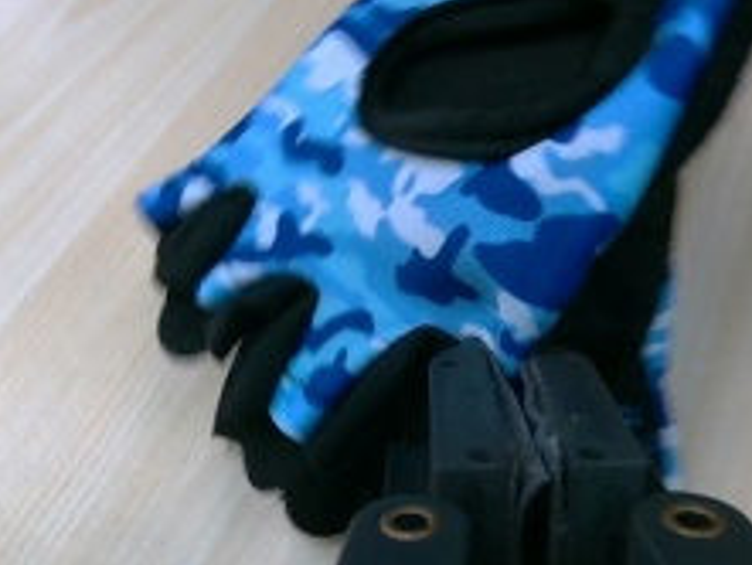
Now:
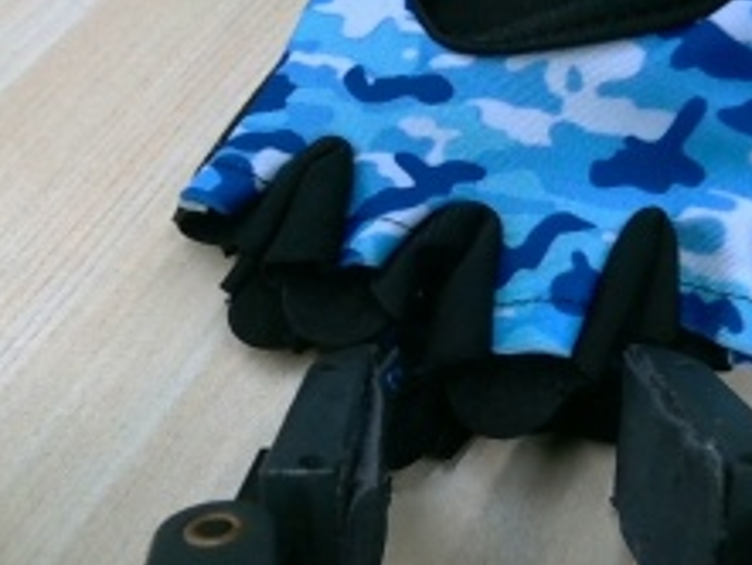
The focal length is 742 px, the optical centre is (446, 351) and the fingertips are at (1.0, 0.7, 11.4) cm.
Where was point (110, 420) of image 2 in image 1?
out of view
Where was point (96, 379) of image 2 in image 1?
out of view
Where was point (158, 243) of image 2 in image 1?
[160, 441]
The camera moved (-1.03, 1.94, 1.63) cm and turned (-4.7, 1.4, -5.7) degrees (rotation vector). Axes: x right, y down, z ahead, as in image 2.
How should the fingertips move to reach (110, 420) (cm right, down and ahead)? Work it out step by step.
In image 1: out of view, so can't triangulate
Depth ≈ 12.4 cm
Right of the camera = (x − centre x) × depth ÷ focal length = (110 − 446) × 12.4 ÷ 742 = -5.6 cm
Down from the camera = (y − centre y) × depth ÷ focal length = (420 − 351) × 12.4 ÷ 742 = 1.2 cm
Offset = (right, down, depth) − fingertips = (-5.6, 1.2, 12.4) − (1.0, 0.7, 11.4) = (-6.6, 0.5, 1.0) cm
Would the fingertips close on that exact spot? no
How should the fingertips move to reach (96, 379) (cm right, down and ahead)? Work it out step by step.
In image 1: out of view, so can't triangulate
Depth ≈ 12.7 cm
Right of the camera = (x − centre x) × depth ÷ focal length = (96 − 446) × 12.7 ÷ 742 = -6.0 cm
Down from the camera = (y − centre y) × depth ÷ focal length = (379 − 351) × 12.7 ÷ 742 = 0.5 cm
Offset = (right, down, depth) − fingertips = (-6.0, 0.5, 12.7) − (1.0, 0.7, 11.4) = (-7.0, -0.2, 1.3) cm
Would the fingertips close on that exact spot? no
